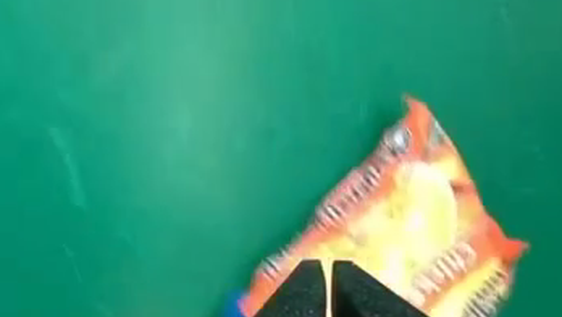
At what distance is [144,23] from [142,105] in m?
0.036

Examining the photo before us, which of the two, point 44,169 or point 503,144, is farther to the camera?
point 503,144

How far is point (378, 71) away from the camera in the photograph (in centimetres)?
27.5

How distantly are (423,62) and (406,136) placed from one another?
2.32 inches

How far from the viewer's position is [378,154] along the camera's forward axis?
0.814 feet

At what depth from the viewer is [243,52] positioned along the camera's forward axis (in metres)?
0.250

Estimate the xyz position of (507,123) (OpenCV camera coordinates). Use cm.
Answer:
(13.2, -2.0, 30.5)

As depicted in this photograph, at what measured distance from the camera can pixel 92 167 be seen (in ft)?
0.744

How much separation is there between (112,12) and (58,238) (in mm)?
100

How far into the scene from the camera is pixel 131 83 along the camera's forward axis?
23.3 centimetres

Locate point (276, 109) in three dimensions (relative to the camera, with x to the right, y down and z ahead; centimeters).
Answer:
(-0.2, -2.4, 25.6)

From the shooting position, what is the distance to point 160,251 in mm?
237

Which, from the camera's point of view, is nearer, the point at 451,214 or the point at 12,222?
the point at 12,222

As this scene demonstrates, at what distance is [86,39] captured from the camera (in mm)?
226

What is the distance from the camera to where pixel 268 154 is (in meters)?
0.255

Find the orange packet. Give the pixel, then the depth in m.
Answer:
(414, 228), 0.238 m

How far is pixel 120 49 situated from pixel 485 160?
205 millimetres
